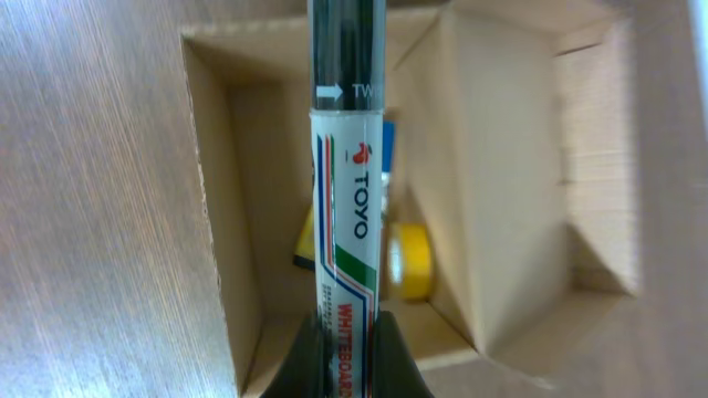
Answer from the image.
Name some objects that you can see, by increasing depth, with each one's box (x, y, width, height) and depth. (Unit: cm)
- open cardboard box: [183, 0, 456, 396], 23.1 cm
- yellow tape roll: [388, 224, 45, 76], 25.3 cm

